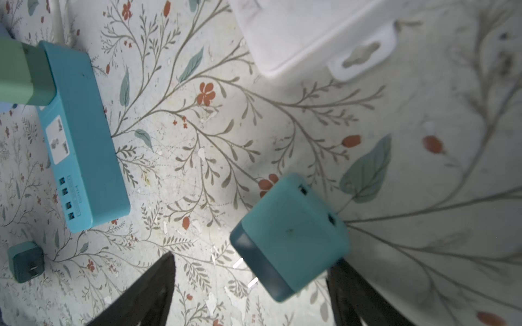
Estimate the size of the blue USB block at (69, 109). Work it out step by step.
Actual size ≈ 15.3 cm
Opposite edges: (51, 43), (101, 223)
Apparent size = √((101 − 51)² + (223 − 43)²) = 187 px
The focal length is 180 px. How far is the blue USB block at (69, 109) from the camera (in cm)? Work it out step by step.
Depth = focal length × actual size / apparent size = 180 × 15.3 / 187 = 14.7 cm
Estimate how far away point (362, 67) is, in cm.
8.3
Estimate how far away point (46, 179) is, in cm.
25.6
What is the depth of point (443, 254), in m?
0.079
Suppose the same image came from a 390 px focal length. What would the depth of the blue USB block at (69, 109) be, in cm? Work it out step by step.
Depth = focal length × actual size / apparent size = 390 × 15.3 / 187 = 31.9 cm
